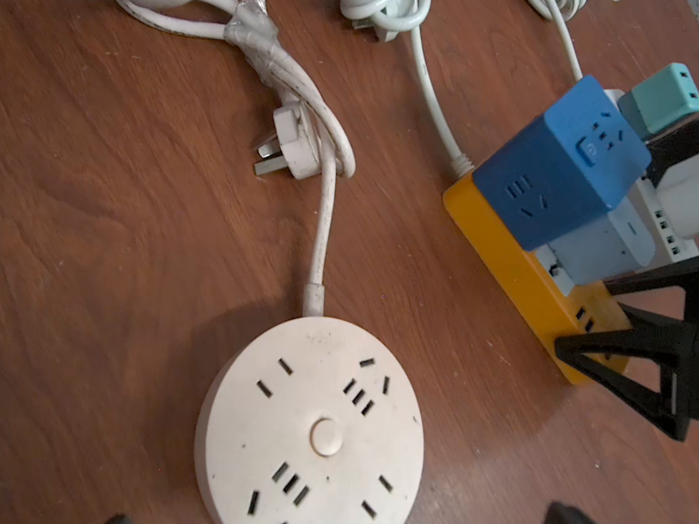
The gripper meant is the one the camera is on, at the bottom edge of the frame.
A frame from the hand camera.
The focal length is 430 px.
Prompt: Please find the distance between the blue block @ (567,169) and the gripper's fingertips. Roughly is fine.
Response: 199 mm

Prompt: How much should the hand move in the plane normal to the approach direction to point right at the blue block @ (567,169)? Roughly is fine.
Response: right 113 mm, then up 36 mm

